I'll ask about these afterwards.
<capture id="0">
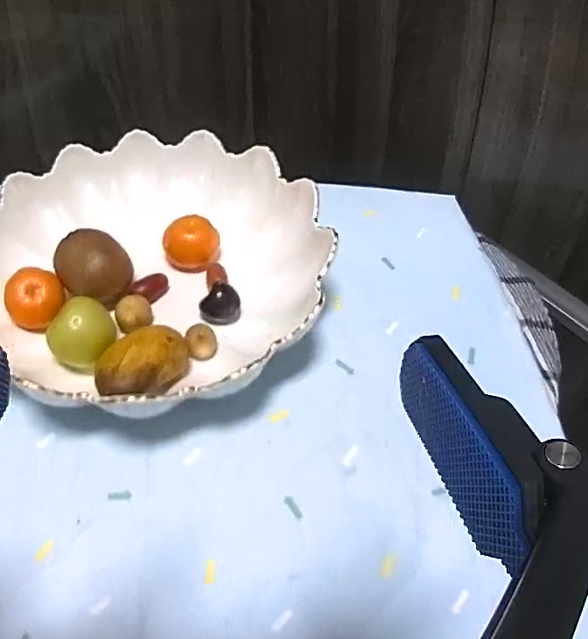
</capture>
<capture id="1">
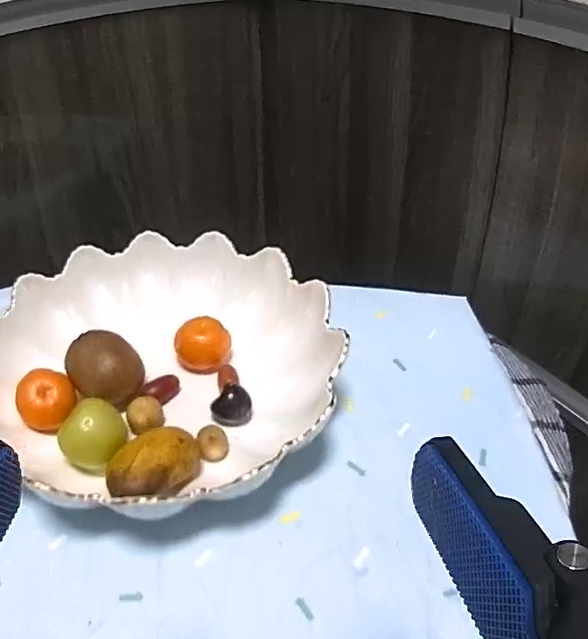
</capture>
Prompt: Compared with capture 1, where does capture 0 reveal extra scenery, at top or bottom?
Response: bottom

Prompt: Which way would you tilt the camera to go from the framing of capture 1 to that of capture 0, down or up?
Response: down

